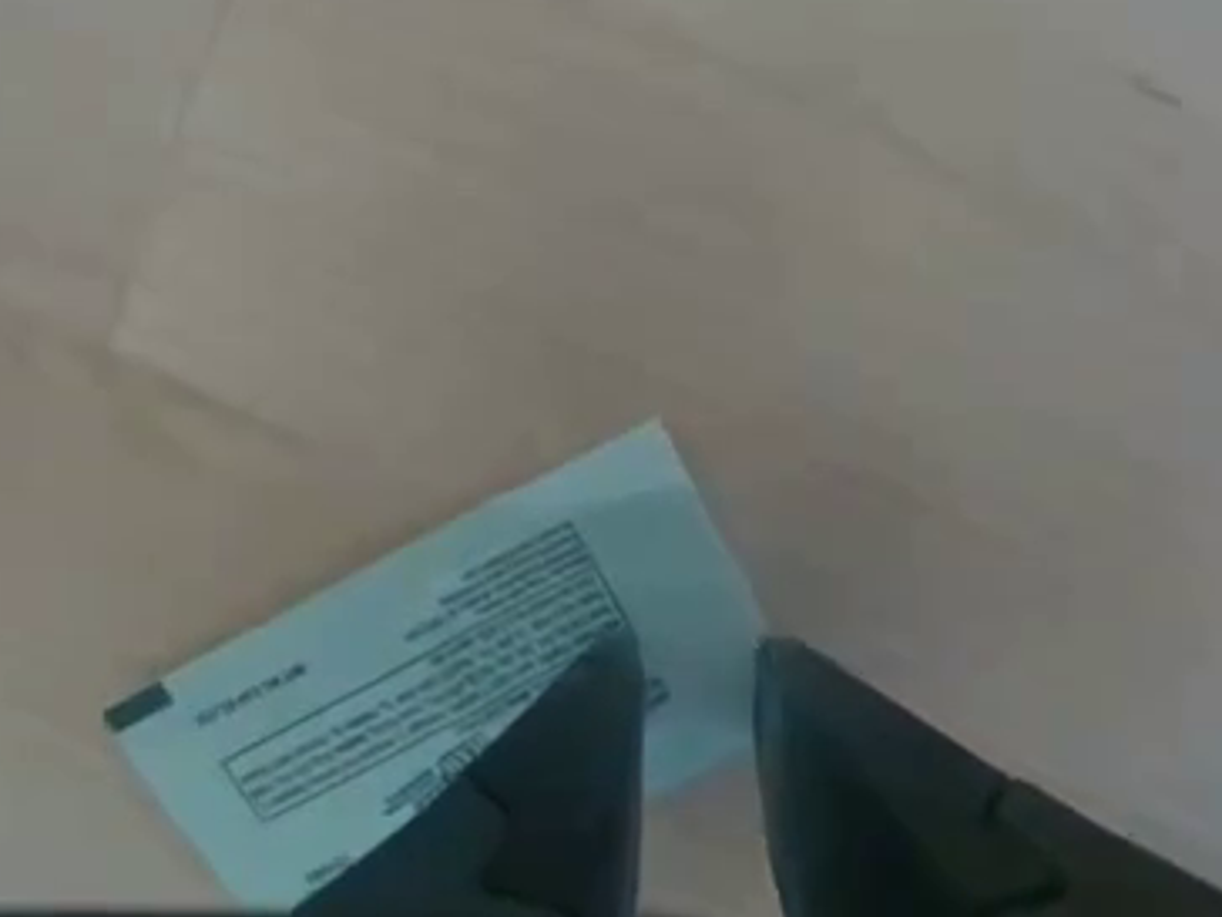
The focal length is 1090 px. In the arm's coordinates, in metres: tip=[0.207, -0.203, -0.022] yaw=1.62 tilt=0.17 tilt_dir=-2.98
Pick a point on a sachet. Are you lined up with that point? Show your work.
Sachet: pixel (434, 700)
Spot straight below the gripper: (688, 700)
Offset right in the picture ≈ -0.024 m
Offset up in the picture ≈ 0.003 m
Picture right, in the arm's axes = (cos(yaw), sin(yaw)) = (cos(1.62), sin(1.62)) = (-0.049, 0.999)
Picture up, in the arm's axes = (-sin(yaw), cos(yaw)) = (-0.999, -0.049)
Move = offset right · picture right + offset up · picture up = -0.024 · (-0.049, 0.999) + 0.003 · (-0.999, -0.049) = (-0.002, -0.024) m
Goal = tip + move = (0.207, -0.203) + (-0.002, -0.024) = (0.205, -0.227) m
Length of the move = √((-0.002)² + (-0.024)²) = 0.024 m
Lined up (within 0.02 m)? 0.024 ≥ 0.02, so no
